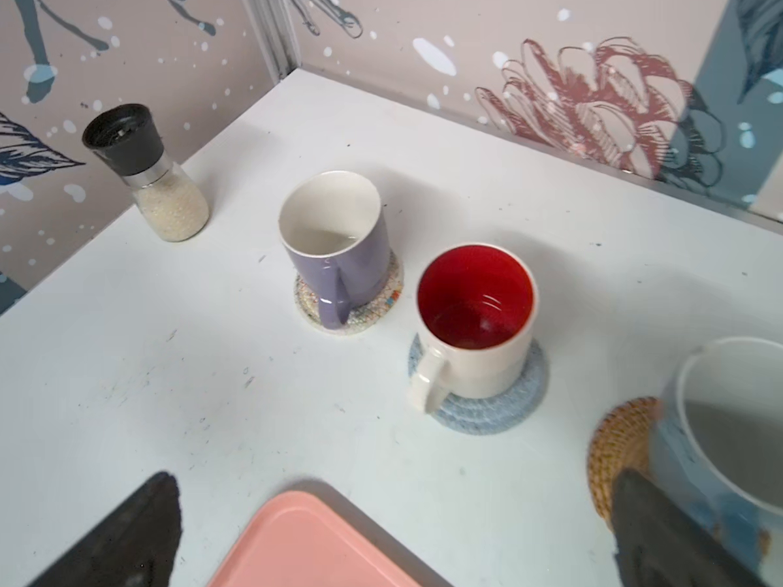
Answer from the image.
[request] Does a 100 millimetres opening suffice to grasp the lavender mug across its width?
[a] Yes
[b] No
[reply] a
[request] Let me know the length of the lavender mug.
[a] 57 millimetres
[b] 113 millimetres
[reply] b
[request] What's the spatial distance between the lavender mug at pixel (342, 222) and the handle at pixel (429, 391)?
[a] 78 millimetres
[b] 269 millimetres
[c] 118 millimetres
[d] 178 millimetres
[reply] d
